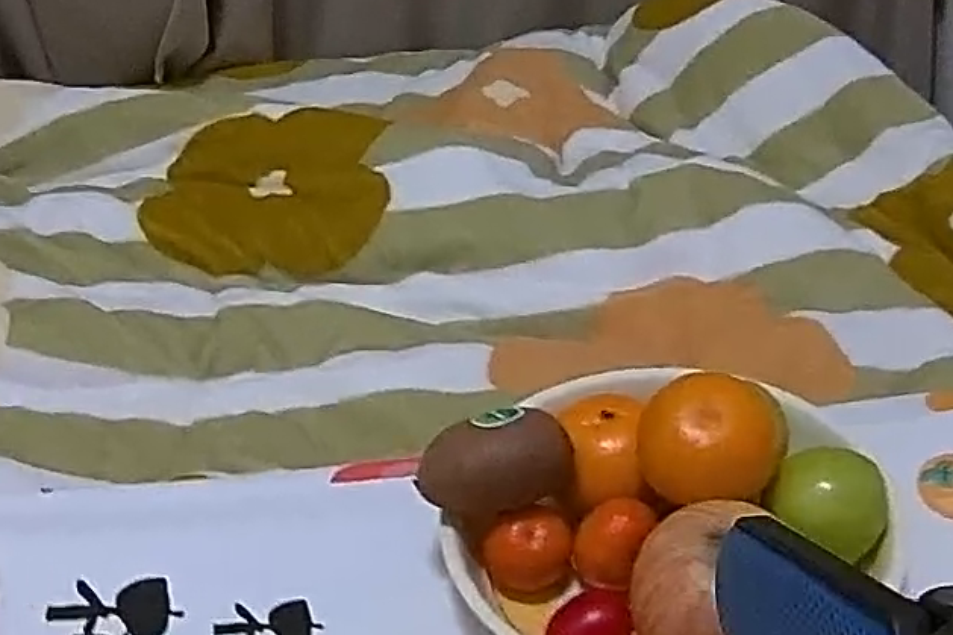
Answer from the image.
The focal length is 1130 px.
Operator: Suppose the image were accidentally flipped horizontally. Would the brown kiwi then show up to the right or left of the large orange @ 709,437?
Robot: Right
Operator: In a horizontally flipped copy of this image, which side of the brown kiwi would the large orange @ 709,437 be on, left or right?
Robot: Left
